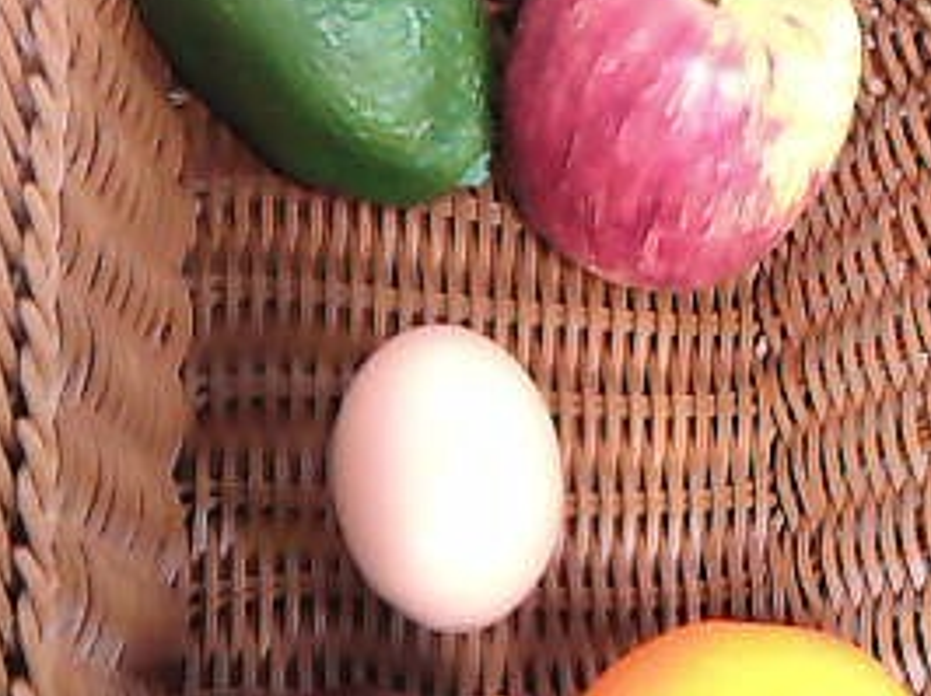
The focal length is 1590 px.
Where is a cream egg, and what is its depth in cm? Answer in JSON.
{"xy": [446, 470], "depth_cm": 29.1}
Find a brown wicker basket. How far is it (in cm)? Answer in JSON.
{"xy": [57, 449], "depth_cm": 25.7}
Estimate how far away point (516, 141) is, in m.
0.324
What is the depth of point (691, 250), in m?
0.322
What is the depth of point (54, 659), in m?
0.245
